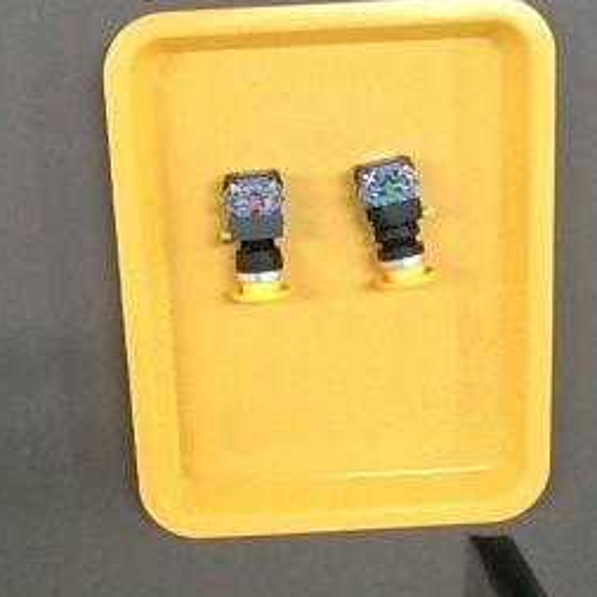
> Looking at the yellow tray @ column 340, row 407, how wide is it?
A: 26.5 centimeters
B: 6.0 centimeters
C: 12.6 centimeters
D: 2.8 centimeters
A
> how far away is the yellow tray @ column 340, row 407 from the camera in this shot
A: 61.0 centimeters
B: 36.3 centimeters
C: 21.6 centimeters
A
